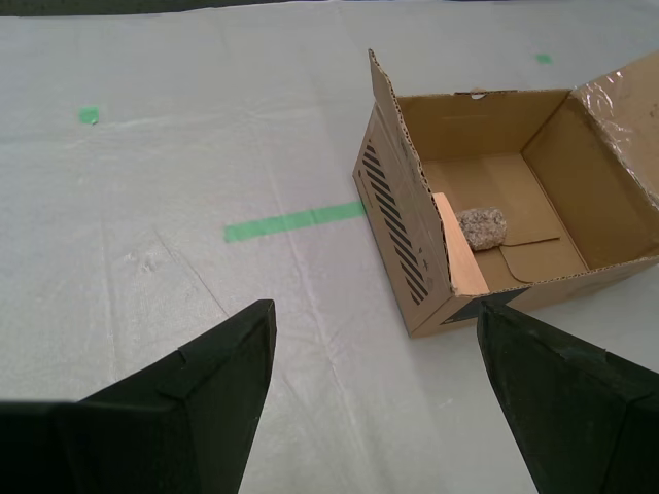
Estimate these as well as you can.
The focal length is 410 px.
**Not the pixel distance, the real one: how far is the surface at (316, 63) from the surface at (420, 33) in centimetres? Leave out the unit.**
19.2

**What depth would a depth sensor at the camera report for the surface at (110, 250) in centimetres? Leave out the unit.**
37.0

**Is it the surface at (420, 33) or the surface at (76, 248) that's closer to the camera?**
surface at (76, 248)

**Where along the depth axis is the surface at (138, 173), counting from the camera in centimetres? Leave out the unit.**
41.6

**Give me the depth of the surface at (212, 176). Answer in centimetres. Leave out the unit.**
43.1

**Could you check which is nearer to the camera, the surface at (129, 314) or the surface at (316, 63)?**
surface at (129, 314)

**Could you tell me how far apart the surface at (76, 248) and the surface at (129, 314) really are in centimetres? Leave out the unit.**
8.4

